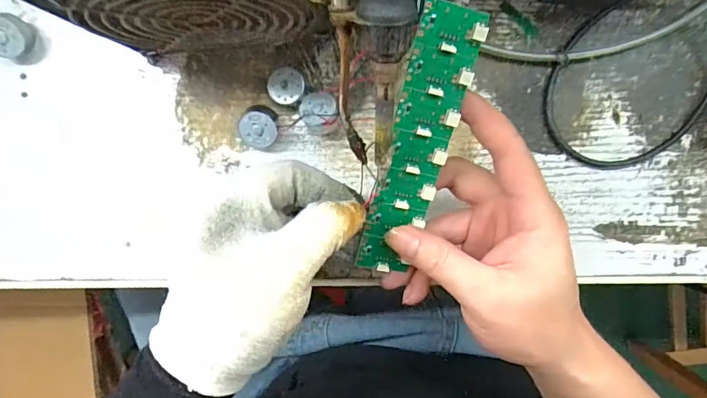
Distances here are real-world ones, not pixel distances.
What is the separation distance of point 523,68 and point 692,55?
0.111m

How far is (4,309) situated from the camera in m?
0.500

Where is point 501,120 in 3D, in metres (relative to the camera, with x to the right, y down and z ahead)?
(0.072, -0.038, 0.219)

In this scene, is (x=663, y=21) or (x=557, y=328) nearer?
(x=557, y=328)

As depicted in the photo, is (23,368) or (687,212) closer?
(687,212)

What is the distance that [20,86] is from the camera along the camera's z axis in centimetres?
30.8

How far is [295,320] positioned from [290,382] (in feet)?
0.772

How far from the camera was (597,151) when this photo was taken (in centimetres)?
29.2

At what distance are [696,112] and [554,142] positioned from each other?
93mm

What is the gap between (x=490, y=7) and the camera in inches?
11.45

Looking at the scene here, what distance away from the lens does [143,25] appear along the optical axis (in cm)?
23.8

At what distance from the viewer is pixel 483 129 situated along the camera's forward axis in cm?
22.1

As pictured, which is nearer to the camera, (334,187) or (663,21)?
(334,187)

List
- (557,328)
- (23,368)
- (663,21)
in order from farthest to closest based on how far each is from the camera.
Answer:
(23,368) → (663,21) → (557,328)

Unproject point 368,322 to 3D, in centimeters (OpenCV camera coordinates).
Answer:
(1.5, 11.9, 42.6)

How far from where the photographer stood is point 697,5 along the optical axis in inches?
11.08

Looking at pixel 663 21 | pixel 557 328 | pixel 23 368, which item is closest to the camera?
pixel 557 328

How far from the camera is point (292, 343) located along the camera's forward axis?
429mm

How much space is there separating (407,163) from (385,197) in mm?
22

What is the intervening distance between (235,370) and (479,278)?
0.123 m

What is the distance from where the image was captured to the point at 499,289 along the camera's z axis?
0.215 meters

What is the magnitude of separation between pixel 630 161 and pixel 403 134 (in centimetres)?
17.2

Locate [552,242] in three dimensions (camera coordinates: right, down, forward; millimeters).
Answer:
(99, 22, 216)
